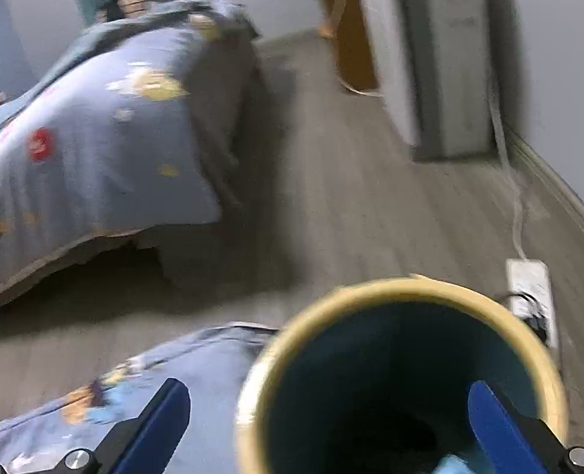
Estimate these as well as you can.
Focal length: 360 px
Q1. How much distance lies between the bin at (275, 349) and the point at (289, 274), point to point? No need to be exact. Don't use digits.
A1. forty-five centimetres

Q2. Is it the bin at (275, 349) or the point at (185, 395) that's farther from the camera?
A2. the bin at (275, 349)

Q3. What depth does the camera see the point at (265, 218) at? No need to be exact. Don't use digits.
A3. ninety-three centimetres

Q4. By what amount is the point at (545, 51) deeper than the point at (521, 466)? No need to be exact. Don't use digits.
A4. forty-eight centimetres

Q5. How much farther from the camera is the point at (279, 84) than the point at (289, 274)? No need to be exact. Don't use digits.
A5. one hundred six centimetres

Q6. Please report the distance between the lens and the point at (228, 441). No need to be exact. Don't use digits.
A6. twenty-eight centimetres

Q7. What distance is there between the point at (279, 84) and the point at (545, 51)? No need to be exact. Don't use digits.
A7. one hundred forty-six centimetres

